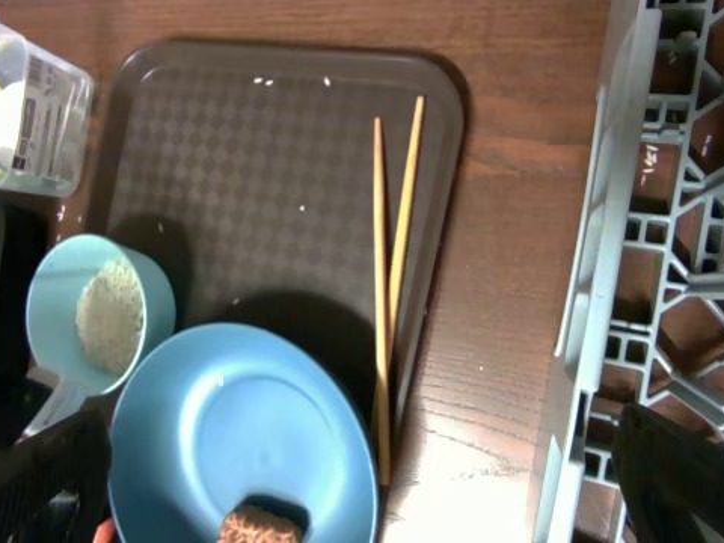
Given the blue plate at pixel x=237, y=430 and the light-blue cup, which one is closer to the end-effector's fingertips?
the blue plate
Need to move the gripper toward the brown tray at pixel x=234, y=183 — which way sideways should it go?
left
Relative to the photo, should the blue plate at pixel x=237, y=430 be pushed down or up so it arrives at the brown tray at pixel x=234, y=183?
up
